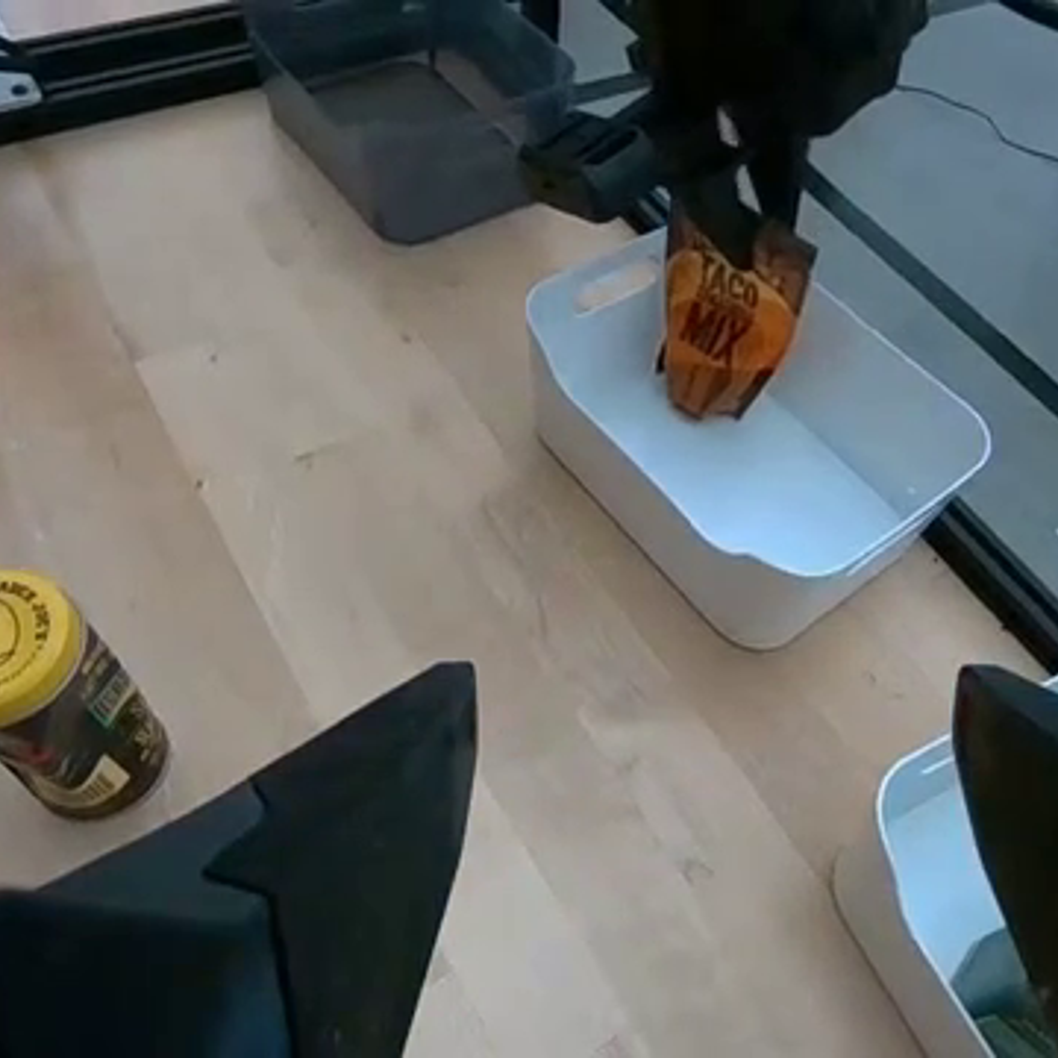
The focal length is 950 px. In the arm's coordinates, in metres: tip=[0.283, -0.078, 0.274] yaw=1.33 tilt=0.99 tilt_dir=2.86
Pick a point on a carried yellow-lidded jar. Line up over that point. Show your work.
Carried yellow-lidded jar: pixel (16, 674)
Going straight down, the gripper lands at: (607, 1046)
Gap right in the picture ~ -0.184 m
Gap up in the picture ~ 0.082 m
Picture right, in the arm's axes = (cos(yaw), sin(yaw)) = (cos(1.33), sin(1.33)) = (0.238, 0.971)
Picture up, in the arm's axes = (-sin(yaw), cos(yaw)) = (-0.971, 0.238)
Move = gap right * picture right + gap up * picture up = -0.184 * (0.238, 0.971) + 0.082 * (-0.971, 0.238) = (-0.123, -0.159) m
New position = tip + move = (0.283, -0.078) + (-0.123, -0.159) = (0.160, -0.237) m
Distance to move = sqrt((-0.123)**2 + (-0.159)**2) = 0.201 m
Lined up before the move (within 0.02 m)? 0.201 >= 0.02, so no
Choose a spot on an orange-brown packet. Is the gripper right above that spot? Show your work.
Orange-brown packet: pixel (733, 307)
Going straight down, the gripper lands at: (607, 1046)
Gap right in the picture ~ 0.050 m
Gap up in the picture ~ 0.296 m
Picture right, in the arm's axes = (cos(yaw), sin(yaw)) = (cos(1.33), sin(1.33)) = (0.238, 0.971)
Picture up, in the arm's axes = (-sin(yaw), cos(yaw)) = (-0.971, 0.238)
Move = gap right * picture right + gap up * picture up = 0.050 * (0.238, 0.971) + 0.296 * (-0.971, 0.238) = (-0.276, 0.119) m
New position = tip + move = (0.283, -0.078) + (-0.276, 0.119) = (0.007, 0.041) m
Distance to move = sqrt((-0.276)**2 + 0.119**2) = 0.301 m
Lined up (within 0.02 m)? 0.301 >= 0.02, so no
